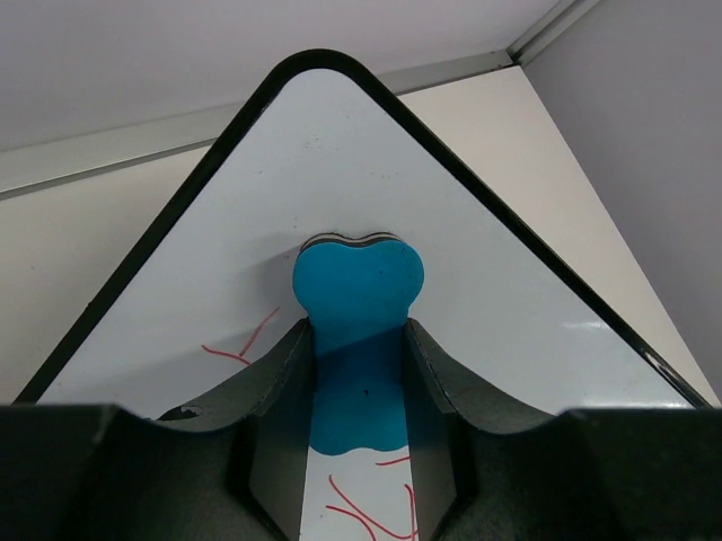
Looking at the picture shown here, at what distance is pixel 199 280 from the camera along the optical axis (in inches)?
5.87

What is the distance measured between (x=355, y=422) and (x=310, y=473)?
0.04 metres

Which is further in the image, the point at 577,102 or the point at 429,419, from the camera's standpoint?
the point at 577,102

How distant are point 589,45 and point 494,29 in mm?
125

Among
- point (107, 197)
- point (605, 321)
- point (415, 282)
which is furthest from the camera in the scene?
point (107, 197)

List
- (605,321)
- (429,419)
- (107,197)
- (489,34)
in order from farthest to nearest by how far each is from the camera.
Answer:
(489,34)
(107,197)
(605,321)
(429,419)

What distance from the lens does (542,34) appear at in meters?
0.55

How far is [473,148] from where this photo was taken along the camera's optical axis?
0.44 meters

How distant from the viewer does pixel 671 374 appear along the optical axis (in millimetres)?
187

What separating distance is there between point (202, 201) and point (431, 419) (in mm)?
105

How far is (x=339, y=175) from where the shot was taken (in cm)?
15.0

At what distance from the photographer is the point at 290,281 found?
154mm

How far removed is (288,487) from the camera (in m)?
0.09

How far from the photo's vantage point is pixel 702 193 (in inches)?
20.15

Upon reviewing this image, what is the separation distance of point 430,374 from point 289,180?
8.4cm

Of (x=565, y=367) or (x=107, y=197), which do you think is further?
(x=107, y=197)

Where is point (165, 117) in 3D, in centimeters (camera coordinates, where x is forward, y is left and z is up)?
(28.0, 12.6, 10.2)

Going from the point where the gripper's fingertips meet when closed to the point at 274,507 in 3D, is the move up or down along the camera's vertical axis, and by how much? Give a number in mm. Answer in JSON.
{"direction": "down", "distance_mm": 21}

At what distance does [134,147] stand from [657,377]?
29.5 cm

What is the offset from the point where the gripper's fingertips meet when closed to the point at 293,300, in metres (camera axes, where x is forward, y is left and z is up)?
(0.006, 0.023, 0.009)

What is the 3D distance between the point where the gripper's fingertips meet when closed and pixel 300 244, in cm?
3.5

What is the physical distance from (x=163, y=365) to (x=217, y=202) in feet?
0.20

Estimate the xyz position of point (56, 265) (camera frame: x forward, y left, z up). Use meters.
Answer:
(0.214, 0.150, 0.006)

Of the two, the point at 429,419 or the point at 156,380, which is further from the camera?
the point at 156,380

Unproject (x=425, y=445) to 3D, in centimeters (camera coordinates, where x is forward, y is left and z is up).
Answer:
(8.5, -1.2, -3.2)

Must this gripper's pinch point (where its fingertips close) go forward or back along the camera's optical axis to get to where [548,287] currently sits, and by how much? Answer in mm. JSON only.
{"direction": "forward", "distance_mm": 21}

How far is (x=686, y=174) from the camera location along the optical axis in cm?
51.4
